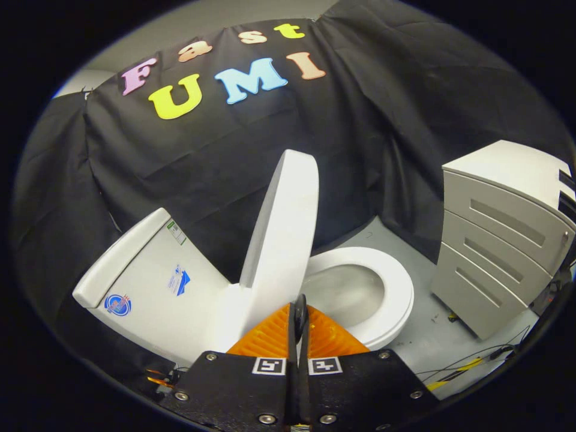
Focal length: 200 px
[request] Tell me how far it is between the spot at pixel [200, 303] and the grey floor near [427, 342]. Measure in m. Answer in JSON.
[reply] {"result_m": 0.755}
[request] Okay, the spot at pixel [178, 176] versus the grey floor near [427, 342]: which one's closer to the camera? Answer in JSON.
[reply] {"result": "grey floor near [427, 342]"}
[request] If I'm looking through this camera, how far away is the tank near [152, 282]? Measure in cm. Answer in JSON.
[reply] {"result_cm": 28.9}
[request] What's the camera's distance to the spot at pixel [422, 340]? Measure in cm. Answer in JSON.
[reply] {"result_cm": 43.5}
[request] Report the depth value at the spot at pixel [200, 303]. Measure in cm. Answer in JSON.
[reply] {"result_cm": 38.7}
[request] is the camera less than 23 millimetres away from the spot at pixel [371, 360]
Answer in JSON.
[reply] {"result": false}
